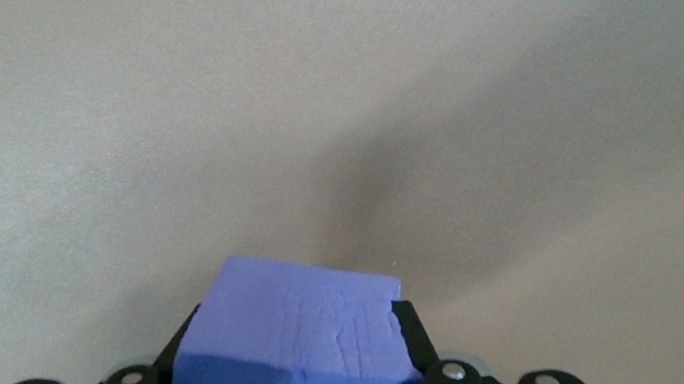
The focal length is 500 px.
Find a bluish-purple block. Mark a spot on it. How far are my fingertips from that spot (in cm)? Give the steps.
Where the fingertips would meet: pixel (304, 319), depth ~ 16.4 cm
Bluish-purple block: pixel (292, 358), depth ~ 12.0 cm
Forward = object depth - fingertip depth = 12.0 - 16.4 = -4.4 cm
Right of the fingertips ~ 0.0 cm
Down from the fingertips ~ -0.7 cm
Straight-line distance = sqrt(forward**2 + right**2 + down**2) = sqrt((-4.4)**2 + 0.0**2 + (-0.7)**2) = 4.5 cm
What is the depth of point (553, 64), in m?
0.221
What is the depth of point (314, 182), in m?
0.227
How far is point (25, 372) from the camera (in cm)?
23.9
